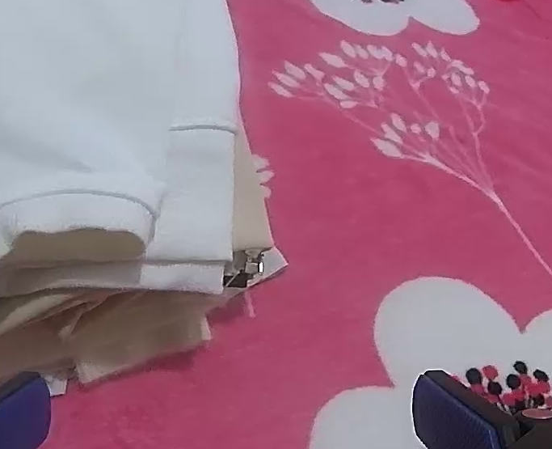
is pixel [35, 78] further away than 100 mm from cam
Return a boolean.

True

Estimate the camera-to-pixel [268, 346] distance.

Roughly 322 mm

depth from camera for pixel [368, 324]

Roughly 343 mm

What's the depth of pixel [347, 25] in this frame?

Roughly 517 mm

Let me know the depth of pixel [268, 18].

Roughly 500 mm

